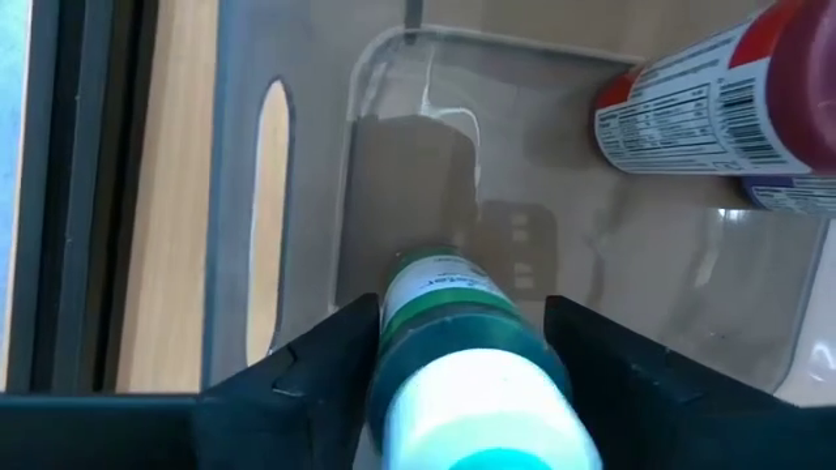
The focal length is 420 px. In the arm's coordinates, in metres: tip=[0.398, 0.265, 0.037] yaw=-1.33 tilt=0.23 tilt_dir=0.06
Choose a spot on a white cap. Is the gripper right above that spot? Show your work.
White cap: pixel (489, 402)
Spot straight below the gripper: (460, 312)
Gap right in the picture ~ -0.004 m
Gap up in the picture ~ 0.006 m (measured parallel to the ground, though from here the point appears below the landing spot)
Picture right, in the arm's axes = (cos(yaw), sin(yaw)) = (cos(-1.33), sin(-1.33)) = (0.238, -0.971)
Picture up, in the arm's axes = (-sin(yaw), cos(yaw)) = (0.971, 0.238)
Move = gap right * picture right + gap up * picture up = -0.004 * (0.238, -0.971) + 0.006 * (0.971, 0.238) = (0.005, 0.005) m
Goal = tip + move = (0.398, 0.265) + (0.005, 0.005) = (0.403, 0.270) m
Length of the move = sqrt(0.005**2 + 0.005**2) = 0.007 m
Lined up (within 0.02 m)? 0.007 < 0.02, so yes
